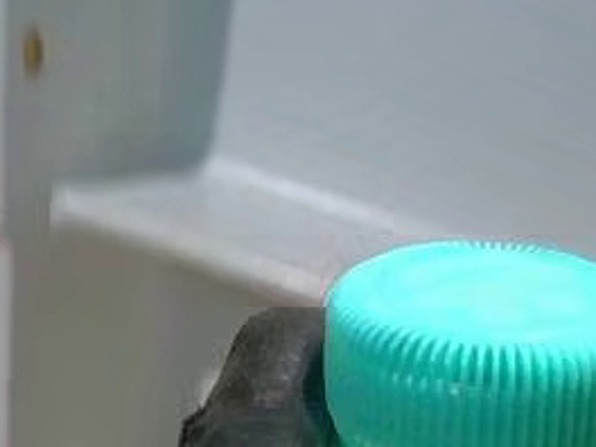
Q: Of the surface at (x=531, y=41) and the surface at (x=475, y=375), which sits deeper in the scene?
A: The surface at (x=531, y=41)
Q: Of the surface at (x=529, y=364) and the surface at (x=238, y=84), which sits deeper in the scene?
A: The surface at (x=238, y=84)
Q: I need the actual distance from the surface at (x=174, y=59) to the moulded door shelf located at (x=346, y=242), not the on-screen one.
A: About 0.100 m
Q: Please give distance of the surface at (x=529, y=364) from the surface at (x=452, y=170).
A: About 0.291 m
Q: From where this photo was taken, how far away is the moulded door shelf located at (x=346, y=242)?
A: About 0.352 m
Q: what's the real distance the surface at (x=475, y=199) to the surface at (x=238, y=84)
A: About 0.107 m
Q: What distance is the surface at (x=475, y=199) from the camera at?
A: About 0.352 m
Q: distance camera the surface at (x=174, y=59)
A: About 0.372 m
